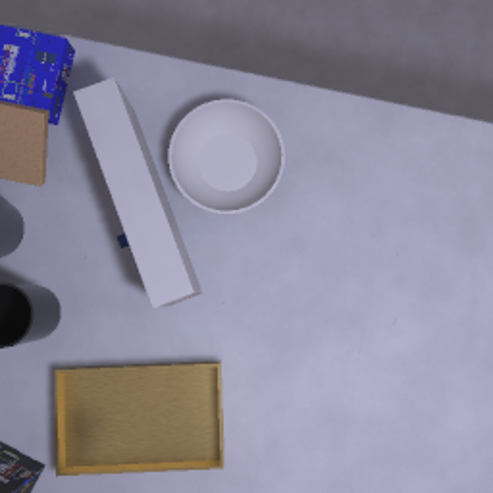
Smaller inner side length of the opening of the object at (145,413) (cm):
8.9 cm
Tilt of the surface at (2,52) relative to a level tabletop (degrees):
0°
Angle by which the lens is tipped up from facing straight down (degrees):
4°
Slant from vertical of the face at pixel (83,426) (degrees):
90°
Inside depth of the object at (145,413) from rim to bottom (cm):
2.3 cm
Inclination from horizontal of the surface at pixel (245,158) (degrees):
1°
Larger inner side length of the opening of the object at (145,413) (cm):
14.6 cm
